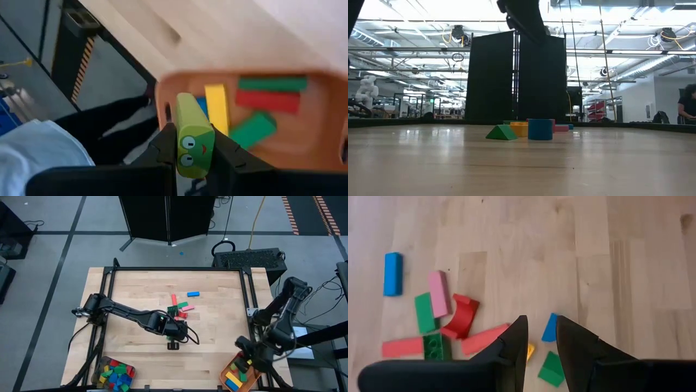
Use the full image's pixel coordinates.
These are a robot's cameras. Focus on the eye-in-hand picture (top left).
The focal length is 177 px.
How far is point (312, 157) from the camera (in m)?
0.223
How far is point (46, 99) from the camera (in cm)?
260.0
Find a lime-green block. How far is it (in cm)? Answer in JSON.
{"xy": [191, 135], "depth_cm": 7.5}
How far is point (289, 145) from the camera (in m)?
0.246
